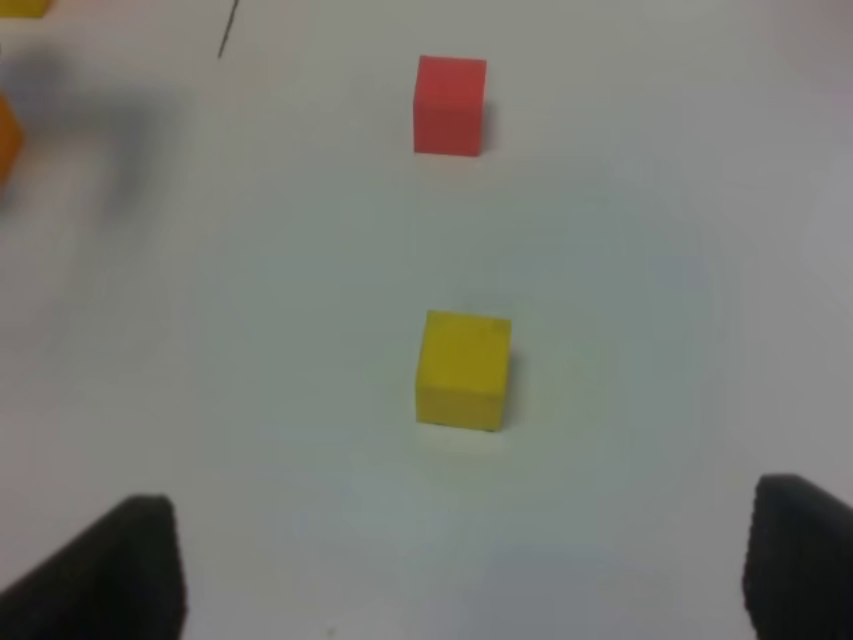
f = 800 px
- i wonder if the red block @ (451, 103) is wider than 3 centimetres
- yes
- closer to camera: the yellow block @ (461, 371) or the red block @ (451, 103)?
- the yellow block
